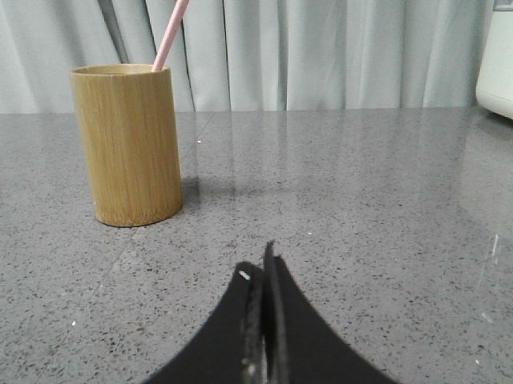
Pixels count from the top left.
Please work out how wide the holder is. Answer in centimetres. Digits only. 7.6
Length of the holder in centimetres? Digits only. 15.1
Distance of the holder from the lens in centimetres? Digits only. 31.8
